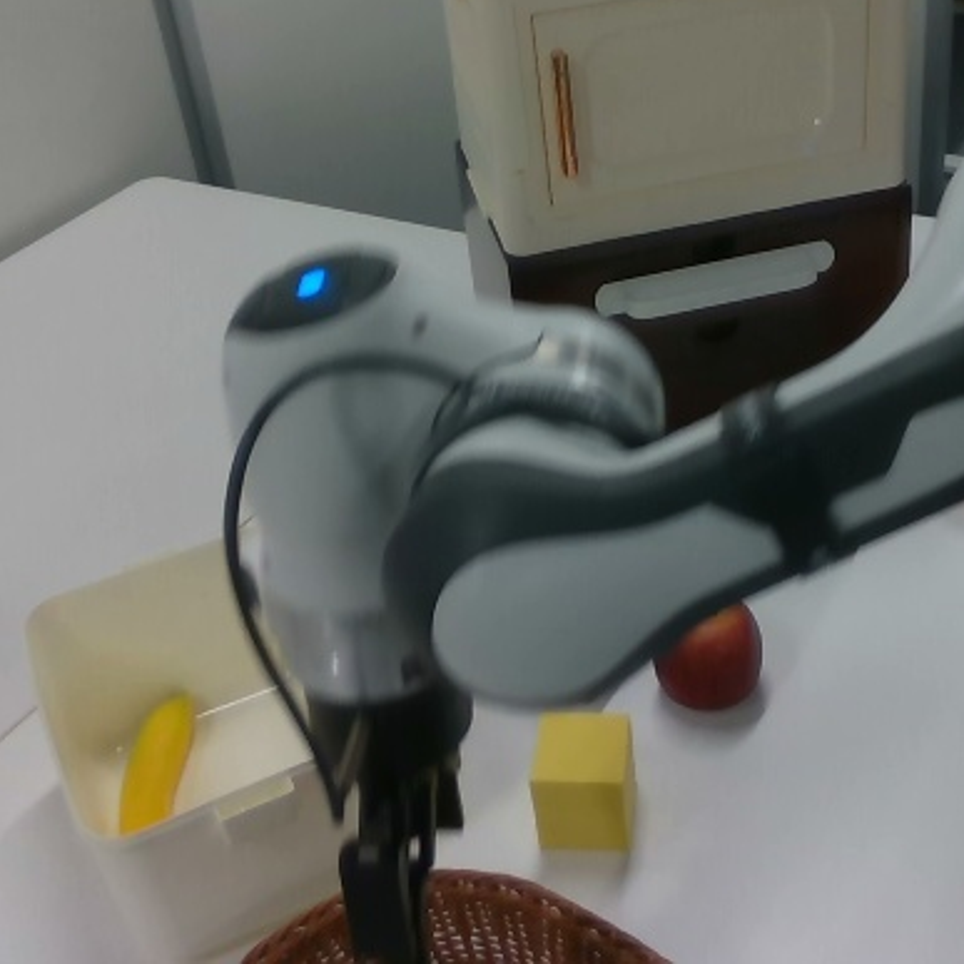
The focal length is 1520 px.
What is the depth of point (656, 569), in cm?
51.1
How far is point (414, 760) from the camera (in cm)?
67.7
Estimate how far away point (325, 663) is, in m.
0.641
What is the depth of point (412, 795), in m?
0.696
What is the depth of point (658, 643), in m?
0.532
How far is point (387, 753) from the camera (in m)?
0.671
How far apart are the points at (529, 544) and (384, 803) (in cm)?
23.9
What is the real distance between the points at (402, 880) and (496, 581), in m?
0.231
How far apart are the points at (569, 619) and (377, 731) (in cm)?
19.1
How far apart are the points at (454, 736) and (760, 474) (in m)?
0.255
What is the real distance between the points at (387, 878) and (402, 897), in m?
0.014
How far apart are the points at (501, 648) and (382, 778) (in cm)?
19.6
